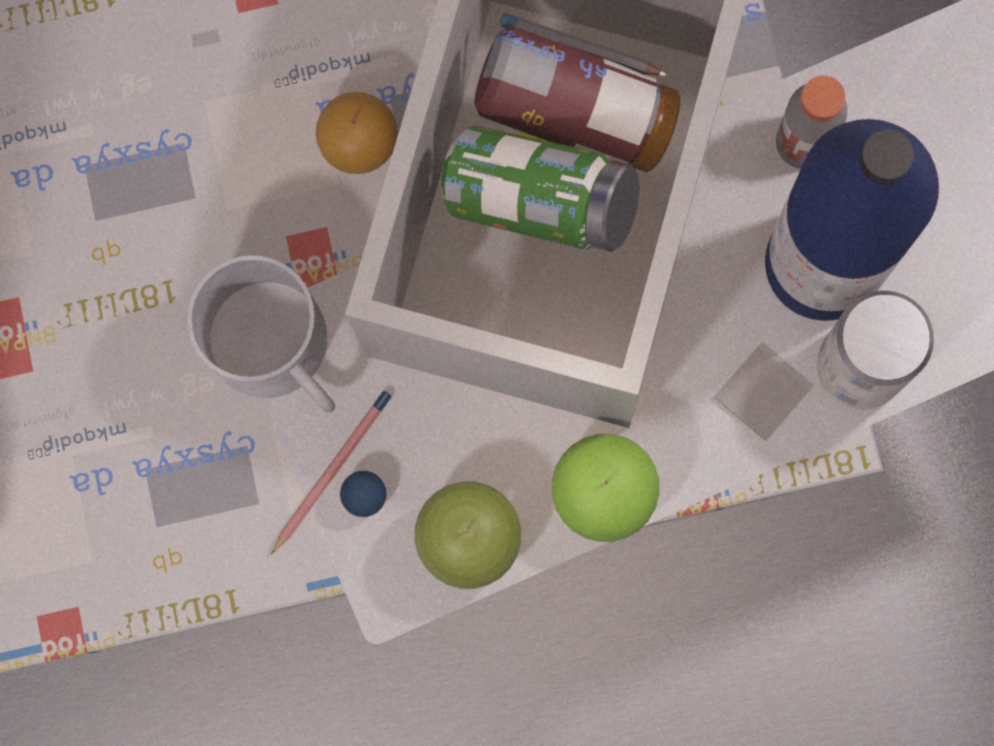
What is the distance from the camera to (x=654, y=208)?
157.0cm

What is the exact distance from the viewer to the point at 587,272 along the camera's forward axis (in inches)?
61.56

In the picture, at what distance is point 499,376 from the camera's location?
4.833 ft

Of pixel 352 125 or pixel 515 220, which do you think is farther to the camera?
pixel 352 125

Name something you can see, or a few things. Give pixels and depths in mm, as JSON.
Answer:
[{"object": "can", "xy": [875, 350], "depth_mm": 1428}, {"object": "bottle", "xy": [810, 118], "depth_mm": 1469}]

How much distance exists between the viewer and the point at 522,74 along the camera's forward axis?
4.661 ft

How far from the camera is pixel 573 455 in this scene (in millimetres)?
1487

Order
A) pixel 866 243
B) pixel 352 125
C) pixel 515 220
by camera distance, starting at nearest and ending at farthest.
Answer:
pixel 866 243 < pixel 515 220 < pixel 352 125

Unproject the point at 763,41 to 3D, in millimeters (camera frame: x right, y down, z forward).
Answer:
(201, -250, 1591)

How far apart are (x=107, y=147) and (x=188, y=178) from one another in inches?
2.64

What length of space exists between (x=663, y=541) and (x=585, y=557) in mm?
83

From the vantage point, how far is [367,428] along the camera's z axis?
60.95 inches

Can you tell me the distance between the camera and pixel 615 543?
2222mm

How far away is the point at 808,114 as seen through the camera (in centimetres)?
146.5

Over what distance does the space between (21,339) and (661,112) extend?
0.508m

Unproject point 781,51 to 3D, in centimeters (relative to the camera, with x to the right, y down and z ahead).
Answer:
(31.0, -34.9, 229.9)

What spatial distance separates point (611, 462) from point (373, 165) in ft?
0.933

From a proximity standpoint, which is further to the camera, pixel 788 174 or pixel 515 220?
pixel 788 174
